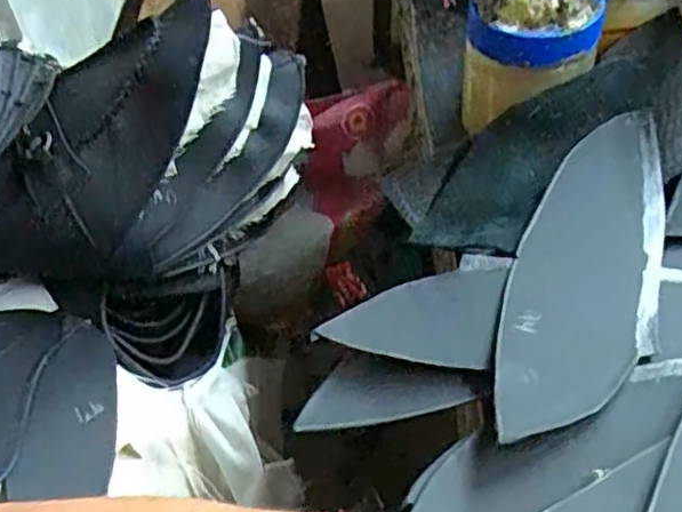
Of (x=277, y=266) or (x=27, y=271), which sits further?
(x=277, y=266)

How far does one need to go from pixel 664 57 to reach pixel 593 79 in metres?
0.05

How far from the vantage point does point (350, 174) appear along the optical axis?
768 millimetres

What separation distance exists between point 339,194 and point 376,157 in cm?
5.4

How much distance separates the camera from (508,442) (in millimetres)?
297

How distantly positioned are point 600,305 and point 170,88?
0.33 m

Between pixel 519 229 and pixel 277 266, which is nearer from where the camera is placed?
pixel 519 229

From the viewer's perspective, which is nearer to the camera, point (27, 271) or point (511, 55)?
point (511, 55)

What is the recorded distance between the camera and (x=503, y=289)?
1.220ft

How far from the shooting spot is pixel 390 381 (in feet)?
1.15

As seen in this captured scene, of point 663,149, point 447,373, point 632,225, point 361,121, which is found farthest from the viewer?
point 361,121

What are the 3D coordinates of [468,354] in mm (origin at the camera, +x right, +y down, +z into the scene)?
(59, 46, 349)

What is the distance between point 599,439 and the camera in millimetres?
314

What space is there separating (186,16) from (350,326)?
0.28 m

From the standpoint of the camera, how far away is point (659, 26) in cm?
46.1

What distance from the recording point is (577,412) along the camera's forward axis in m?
0.31

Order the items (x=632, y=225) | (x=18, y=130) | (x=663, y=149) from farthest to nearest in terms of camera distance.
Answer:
1. (x=18, y=130)
2. (x=663, y=149)
3. (x=632, y=225)

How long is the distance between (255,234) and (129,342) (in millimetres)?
137

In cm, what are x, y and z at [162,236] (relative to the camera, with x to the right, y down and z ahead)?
(-13.7, -1.5, 57.3)

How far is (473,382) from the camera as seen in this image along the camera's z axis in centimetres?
34.3

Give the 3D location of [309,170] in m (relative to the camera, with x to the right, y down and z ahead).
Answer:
(-0.032, -0.086, 0.759)

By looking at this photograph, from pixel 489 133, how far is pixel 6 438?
35.2 cm

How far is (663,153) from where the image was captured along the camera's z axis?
0.43 m
